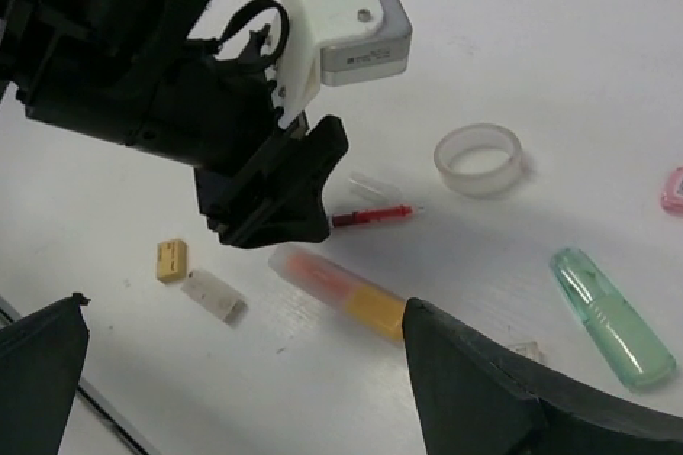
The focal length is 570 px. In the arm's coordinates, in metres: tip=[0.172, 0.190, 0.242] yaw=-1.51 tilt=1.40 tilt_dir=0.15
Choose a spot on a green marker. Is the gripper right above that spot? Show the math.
Green marker: at (615, 319)
Spot straight below the gripper: (438, 445)
Error right in the image ≈ 0.105 m
Error up in the image ≈ 0.056 m
Image right, in the arm's axes = (cos(yaw), sin(yaw)) = (cos(-1.51), sin(-1.51)) = (0.061, -0.998)
Image up, in the arm's axes = (-sin(yaw), cos(yaw)) = (0.998, 0.061)
Move = error right * image right + error up * image up = 0.105 * (0.061, -0.998) + 0.056 * (0.998, 0.061) = (0.062, -0.101) m
Target = tip + move = (0.172, 0.190) + (0.062, -0.101) = (0.234, 0.089) m
Distance to move = sqrt(0.062^2 + (-0.101)^2) = 0.119 m
Lined up (within 0.02 m)? 0.119 >= 0.02, so no
